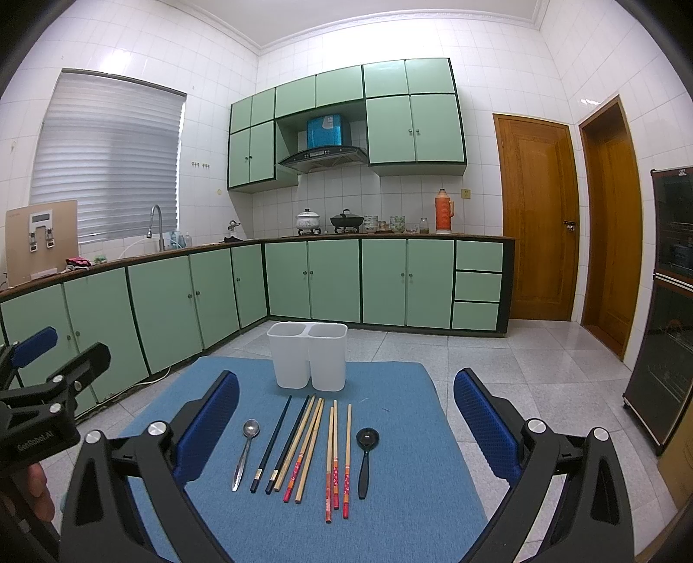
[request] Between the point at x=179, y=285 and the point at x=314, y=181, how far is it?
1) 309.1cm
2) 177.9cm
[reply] 2)
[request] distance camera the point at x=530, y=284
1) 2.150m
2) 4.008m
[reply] 1)
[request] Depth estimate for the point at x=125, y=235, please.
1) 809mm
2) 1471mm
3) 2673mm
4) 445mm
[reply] 2)
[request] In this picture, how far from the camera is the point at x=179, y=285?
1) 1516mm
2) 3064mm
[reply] 1)
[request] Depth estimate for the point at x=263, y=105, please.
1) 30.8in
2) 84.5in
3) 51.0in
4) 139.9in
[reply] 2)
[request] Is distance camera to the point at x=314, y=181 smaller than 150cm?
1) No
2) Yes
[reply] 1)
